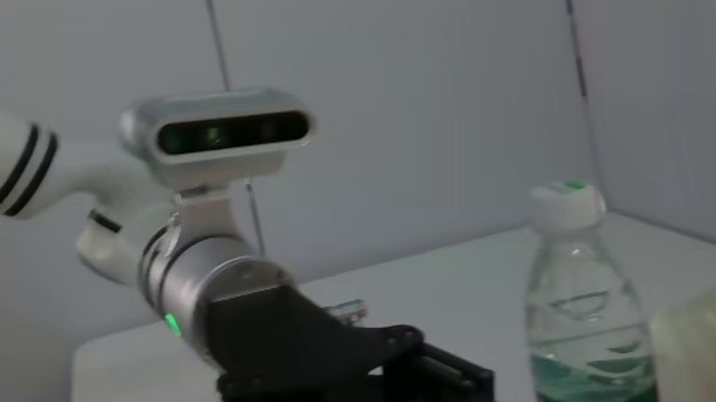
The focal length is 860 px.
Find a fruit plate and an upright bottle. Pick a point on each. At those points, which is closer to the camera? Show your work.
Fruit plate: at (709, 337), depth ≈ 53.9 cm
Upright bottle: at (588, 337), depth ≈ 40.7 cm
Compare the depths: 40.7 < 53.9
Answer: upright bottle
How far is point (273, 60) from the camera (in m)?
0.912
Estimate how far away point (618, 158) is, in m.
1.014
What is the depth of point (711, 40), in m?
0.814
